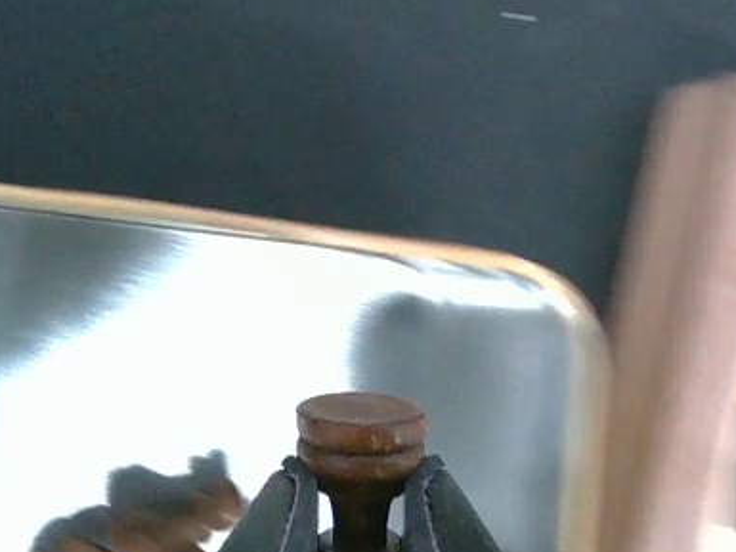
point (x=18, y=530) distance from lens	14.4 cm.
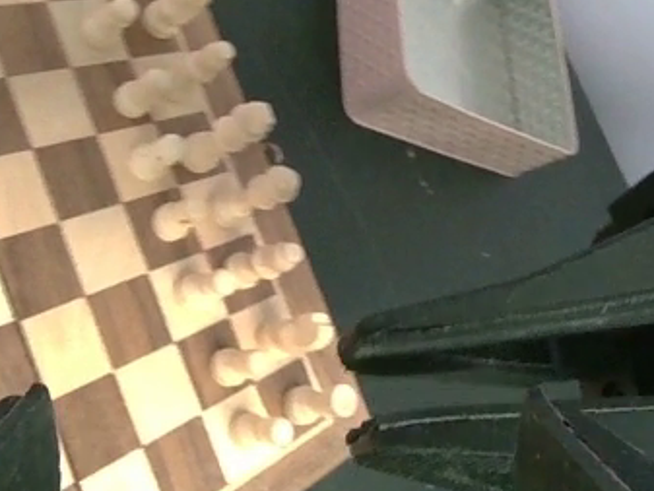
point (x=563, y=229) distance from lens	58.4 cm.
